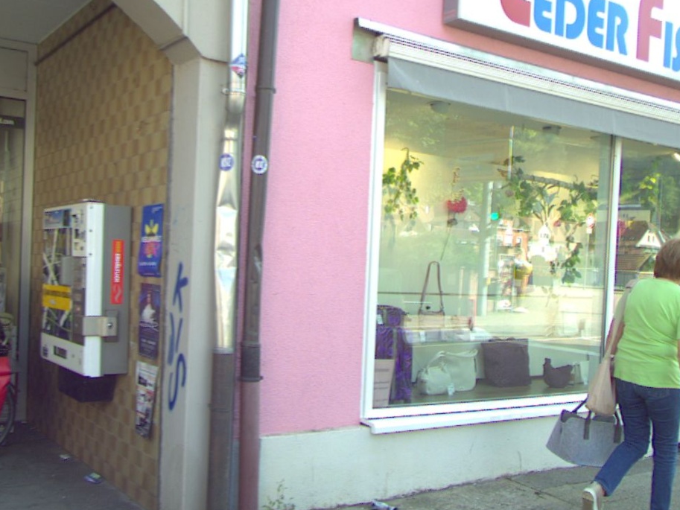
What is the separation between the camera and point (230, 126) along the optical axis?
3987 mm

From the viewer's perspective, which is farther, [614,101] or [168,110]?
[614,101]

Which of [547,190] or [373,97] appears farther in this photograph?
[547,190]

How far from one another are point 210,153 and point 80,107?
172cm

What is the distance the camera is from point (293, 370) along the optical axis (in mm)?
4290

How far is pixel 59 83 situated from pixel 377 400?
136 inches

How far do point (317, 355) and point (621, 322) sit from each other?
170cm

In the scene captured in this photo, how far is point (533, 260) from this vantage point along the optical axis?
7121mm

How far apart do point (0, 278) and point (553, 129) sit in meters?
4.97

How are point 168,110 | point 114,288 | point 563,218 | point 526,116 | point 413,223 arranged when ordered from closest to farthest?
point 168,110
point 114,288
point 526,116
point 413,223
point 563,218

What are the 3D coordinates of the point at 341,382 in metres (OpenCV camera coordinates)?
(0.00, 0.75, 4.54)

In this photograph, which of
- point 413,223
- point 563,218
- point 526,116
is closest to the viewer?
point 526,116

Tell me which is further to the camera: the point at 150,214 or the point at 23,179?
the point at 23,179

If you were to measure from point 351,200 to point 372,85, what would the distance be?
28.2 inches

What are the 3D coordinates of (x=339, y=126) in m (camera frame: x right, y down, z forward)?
(-0.02, -0.74, 4.49)

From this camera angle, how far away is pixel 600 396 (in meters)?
4.47

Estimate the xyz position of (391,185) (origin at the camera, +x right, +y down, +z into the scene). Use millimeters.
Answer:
(391, -528, 5968)

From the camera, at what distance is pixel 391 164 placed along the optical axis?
609 cm

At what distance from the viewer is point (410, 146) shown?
21.0ft

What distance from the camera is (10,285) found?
21.2ft

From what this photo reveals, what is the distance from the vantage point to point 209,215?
3812 millimetres

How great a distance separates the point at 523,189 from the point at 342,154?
215 centimetres

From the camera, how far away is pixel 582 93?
570 cm
